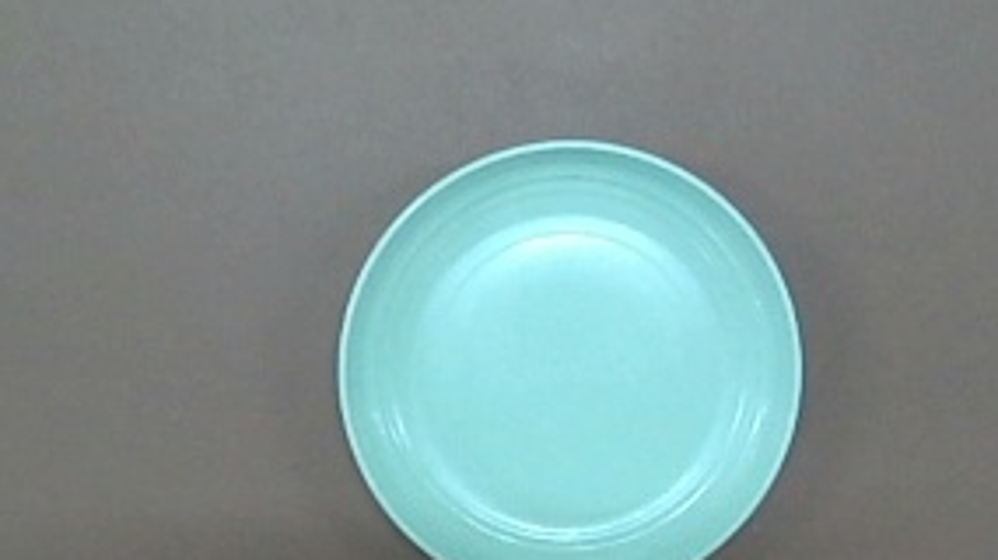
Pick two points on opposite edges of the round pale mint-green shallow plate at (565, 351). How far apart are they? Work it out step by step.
Real size ≈ 19.6 cm
Edge pixels: (341, 371), (800, 371)
Size in the image = 800 - 341 = 459 px
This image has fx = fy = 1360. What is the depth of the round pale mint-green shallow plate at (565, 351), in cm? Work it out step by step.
Distance = focal length × real size / size in the image = 1360 × 19.6 / 459 = 58.1 cm
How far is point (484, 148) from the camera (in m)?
0.590
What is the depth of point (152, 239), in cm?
59.1
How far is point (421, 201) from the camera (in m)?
0.566
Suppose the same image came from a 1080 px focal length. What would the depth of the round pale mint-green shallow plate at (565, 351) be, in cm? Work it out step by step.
Distance = focal length × real size / size in the image = 1080 × 19.6 / 459 = 46.1 cm
